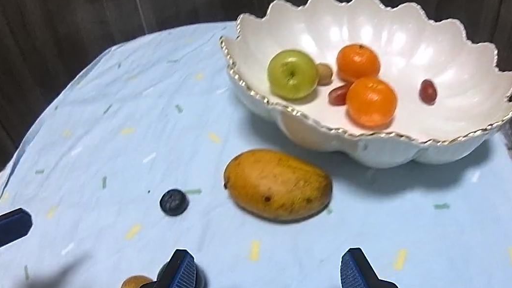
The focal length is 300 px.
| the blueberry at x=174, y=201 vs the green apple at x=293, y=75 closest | the blueberry |
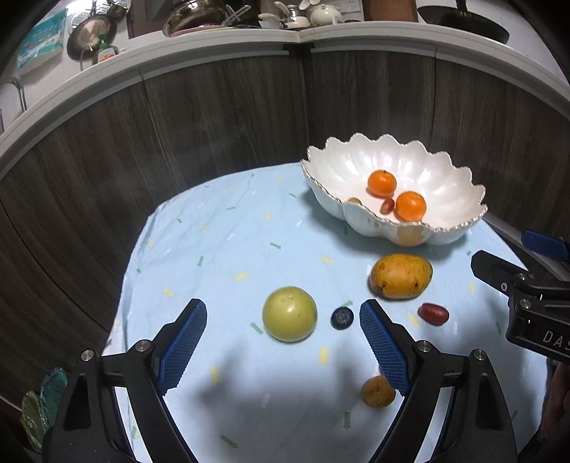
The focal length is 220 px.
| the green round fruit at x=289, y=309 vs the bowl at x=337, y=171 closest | the green round fruit |
